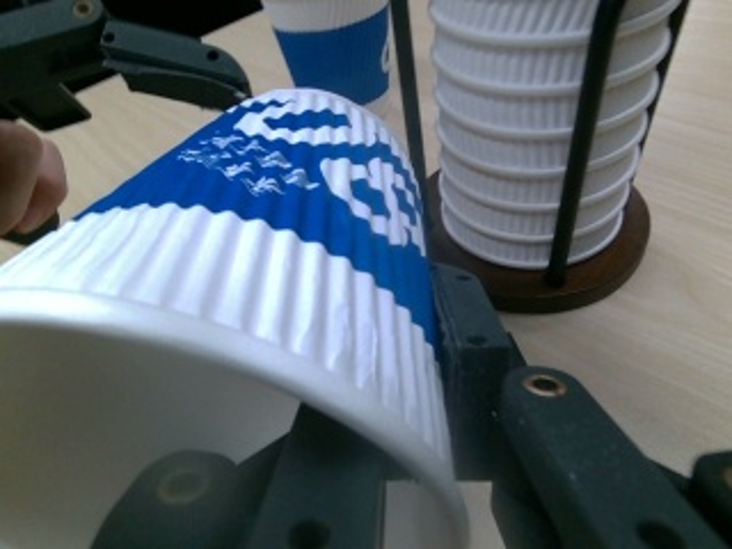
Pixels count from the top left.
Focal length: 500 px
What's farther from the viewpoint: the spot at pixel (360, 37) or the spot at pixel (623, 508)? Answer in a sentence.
Between the spot at pixel (360, 37) and the spot at pixel (623, 508), the object deeper in the scene is the spot at pixel (360, 37).

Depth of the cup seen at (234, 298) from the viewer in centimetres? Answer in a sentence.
Measured from the camera, the cup seen at (234, 298) is 5.7 centimetres away.

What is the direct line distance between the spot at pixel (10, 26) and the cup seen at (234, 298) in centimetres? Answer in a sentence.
The segment joining the spot at pixel (10, 26) and the cup seen at (234, 298) has a length of 12.3 centimetres.

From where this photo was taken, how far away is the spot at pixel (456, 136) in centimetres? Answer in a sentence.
Judging by eye, the spot at pixel (456, 136) is 18.3 centimetres from the camera.

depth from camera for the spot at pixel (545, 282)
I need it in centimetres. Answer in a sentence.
In this image, the depth of the spot at pixel (545, 282) is roughly 19.7 centimetres.

